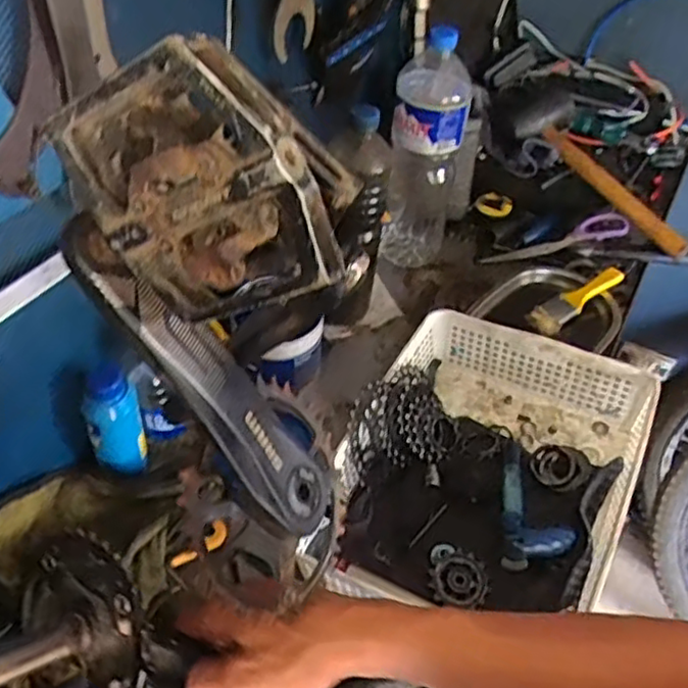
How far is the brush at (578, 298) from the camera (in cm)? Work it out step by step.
Edge pixels: (535, 329), (614, 267)
Real size parallel to the image plane ~ 12.9 cm
Size in the image = sqrt((614 - 535)**2 + (329 - 267)**2) = 100 px
Focal length ~ 680 px
Distance = focal length * real size / size in the image = 680 * 12.9 / 100 = 87.7 cm
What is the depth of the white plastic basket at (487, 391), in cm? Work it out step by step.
Edge pixels: (502, 325), (421, 606)
Real size parallel to the image plane ~ 28.3 cm
Size in the image = sqrt((502 - 421)**2 + (606 - 325)**2) = 292 px
Distance = focal length * real size / size in the image = 680 * 28.3 / 292 = 65.9 cm
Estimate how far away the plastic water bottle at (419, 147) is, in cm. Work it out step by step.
Edge pixels: (441, 24), (415, 268)
Real size parallel to the image plane ~ 31.5 cm
Size in the image = sqrt((441 - 415)**2 + (268 - 24)**2) = 245 px
Distance = focal length * real size / size in the image = 680 * 31.5 / 245 = 87.4 cm
